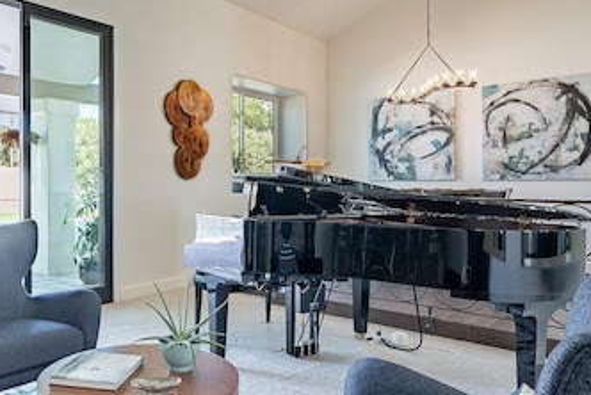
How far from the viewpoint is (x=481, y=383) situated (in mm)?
3248

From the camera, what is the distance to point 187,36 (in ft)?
18.4

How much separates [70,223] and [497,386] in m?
3.50

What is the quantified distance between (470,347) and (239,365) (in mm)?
1619

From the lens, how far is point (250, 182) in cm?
311

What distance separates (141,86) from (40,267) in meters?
1.95

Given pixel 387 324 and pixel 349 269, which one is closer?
pixel 349 269

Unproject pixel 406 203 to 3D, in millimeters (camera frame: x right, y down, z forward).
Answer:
(585, 33, 3160)

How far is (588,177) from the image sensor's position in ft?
21.7

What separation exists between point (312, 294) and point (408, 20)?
502cm

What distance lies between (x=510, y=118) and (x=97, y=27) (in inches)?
192

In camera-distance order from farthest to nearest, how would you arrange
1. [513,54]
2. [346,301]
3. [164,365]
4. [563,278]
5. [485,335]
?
1. [513,54]
2. [346,301]
3. [485,335]
4. [563,278]
5. [164,365]

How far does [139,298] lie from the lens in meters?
4.95

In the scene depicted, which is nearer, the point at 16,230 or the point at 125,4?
the point at 16,230

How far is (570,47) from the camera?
671 cm

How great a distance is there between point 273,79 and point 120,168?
2.84 metres

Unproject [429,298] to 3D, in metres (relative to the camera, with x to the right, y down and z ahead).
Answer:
(1.10, 0.86, 4.96)

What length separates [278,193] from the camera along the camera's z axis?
3125 mm

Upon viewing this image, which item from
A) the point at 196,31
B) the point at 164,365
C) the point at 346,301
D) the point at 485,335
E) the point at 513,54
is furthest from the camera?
the point at 513,54

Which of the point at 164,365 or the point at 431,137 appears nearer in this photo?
the point at 164,365

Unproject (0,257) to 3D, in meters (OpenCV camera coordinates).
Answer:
(-1.59, 0.33, 2.72)

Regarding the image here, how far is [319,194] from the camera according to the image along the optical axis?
3.21 m

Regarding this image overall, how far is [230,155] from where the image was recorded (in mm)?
6354
